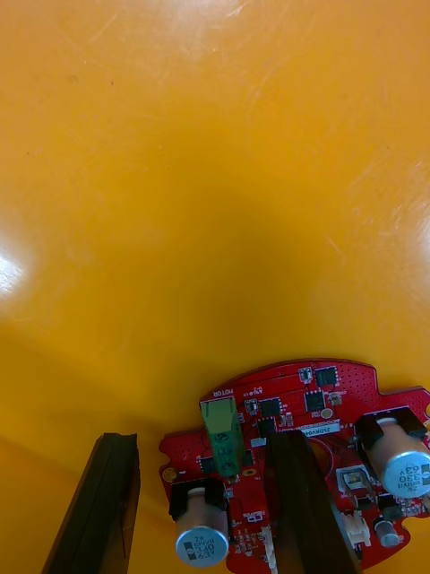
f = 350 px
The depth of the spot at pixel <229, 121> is 0.079 meters.
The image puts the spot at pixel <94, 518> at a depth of 0.075 meters.
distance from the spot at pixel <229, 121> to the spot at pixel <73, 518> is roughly 0.094 meters
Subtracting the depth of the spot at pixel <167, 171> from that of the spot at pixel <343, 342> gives 0.021 meters.
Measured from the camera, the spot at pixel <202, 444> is 0.112 meters away.
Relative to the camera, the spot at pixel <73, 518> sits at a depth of 0.075 meters.
